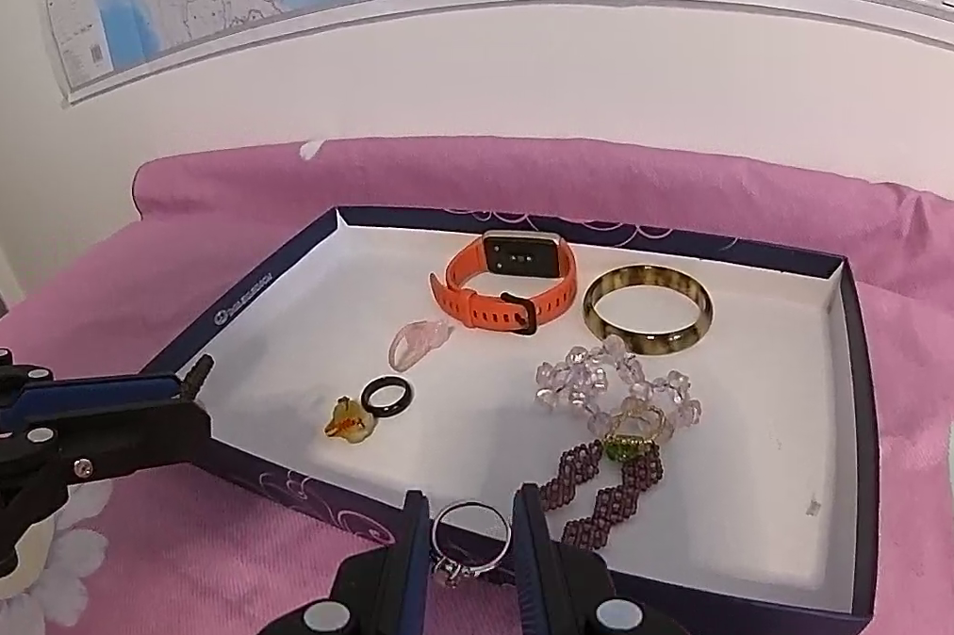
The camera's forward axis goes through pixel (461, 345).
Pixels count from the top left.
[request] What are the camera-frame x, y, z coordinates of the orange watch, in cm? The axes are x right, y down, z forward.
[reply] (3.8, -5.7, 29.5)
